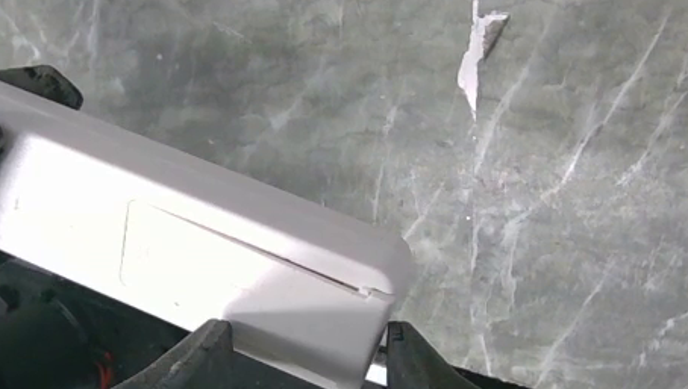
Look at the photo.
the spot at pixel (76, 8)/the spot at pixel (575, 179) farther from lens: the spot at pixel (76, 8)
estimated depth of the spot at pixel (609, 259): 21.4 centimetres
distance camera to the spot at pixel (679, 289): 20.5 centimetres
the spot at pixel (537, 377) distance from viewpoint: 24.1 centimetres
the spot at pixel (484, 97) distance from lens: 22.2 centimetres
the spot at pixel (493, 79) z distance from camera: 21.9 centimetres
